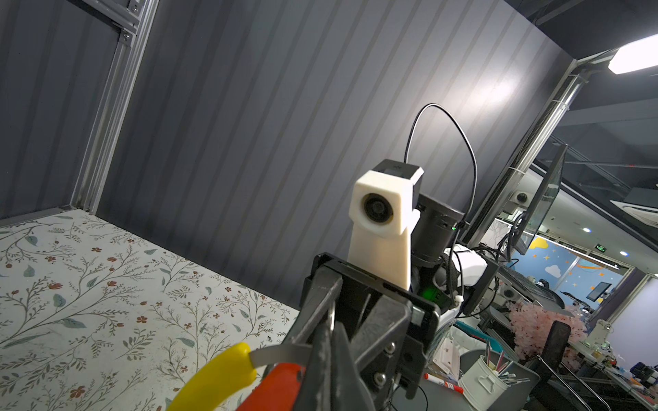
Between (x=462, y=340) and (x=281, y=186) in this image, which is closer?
(x=281, y=186)

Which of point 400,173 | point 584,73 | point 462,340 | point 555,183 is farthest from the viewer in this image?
point 462,340

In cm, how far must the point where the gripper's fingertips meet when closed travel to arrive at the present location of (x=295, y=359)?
1.6

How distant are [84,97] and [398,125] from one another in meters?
0.754

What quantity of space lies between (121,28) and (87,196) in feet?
1.350

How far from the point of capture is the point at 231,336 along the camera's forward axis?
497 millimetres

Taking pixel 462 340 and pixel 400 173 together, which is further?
pixel 462 340

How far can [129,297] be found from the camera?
457 millimetres

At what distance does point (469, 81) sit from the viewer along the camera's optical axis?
60.9 centimetres

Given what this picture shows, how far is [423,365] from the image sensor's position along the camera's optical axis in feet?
0.522

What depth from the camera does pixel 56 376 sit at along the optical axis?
312 millimetres

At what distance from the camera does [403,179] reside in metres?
0.140

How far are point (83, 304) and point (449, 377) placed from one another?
948mm

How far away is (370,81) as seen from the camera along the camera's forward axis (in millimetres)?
598

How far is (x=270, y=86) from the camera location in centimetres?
59.4

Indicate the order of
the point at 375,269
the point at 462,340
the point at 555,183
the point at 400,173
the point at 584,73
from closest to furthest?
the point at 400,173
the point at 375,269
the point at 555,183
the point at 584,73
the point at 462,340

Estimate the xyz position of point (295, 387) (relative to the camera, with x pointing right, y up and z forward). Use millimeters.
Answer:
(-14, -70, 94)

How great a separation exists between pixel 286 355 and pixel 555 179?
711 millimetres

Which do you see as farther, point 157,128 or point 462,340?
point 462,340

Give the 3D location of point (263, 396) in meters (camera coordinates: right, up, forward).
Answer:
(-0.027, -0.074, 0.095)

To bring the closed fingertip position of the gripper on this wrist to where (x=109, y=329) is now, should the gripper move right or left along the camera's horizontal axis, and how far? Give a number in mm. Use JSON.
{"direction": "left", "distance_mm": 373}

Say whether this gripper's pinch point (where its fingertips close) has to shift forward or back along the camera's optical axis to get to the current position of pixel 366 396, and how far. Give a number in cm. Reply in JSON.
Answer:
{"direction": "back", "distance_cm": 3.2}

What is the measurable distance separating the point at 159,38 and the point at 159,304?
58.6cm

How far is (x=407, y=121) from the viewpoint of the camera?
0.623 m

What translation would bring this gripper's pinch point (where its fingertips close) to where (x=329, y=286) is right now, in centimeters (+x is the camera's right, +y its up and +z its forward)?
(0.1, -0.2, 6.6)

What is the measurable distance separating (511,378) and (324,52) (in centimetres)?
104.2

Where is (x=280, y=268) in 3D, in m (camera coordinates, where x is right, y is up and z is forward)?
(-0.148, -0.179, 0.703)
